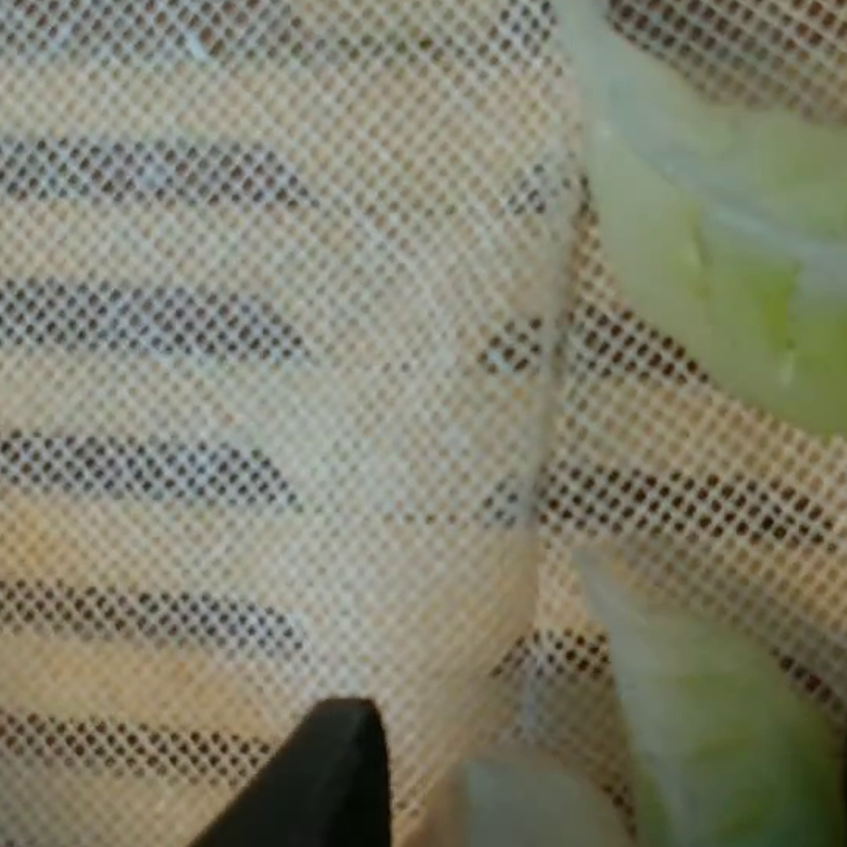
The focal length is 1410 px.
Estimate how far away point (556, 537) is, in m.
0.121
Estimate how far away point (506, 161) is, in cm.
11.8
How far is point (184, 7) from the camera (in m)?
0.122
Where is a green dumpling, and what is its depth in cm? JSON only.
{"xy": [731, 783], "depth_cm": 10.9}
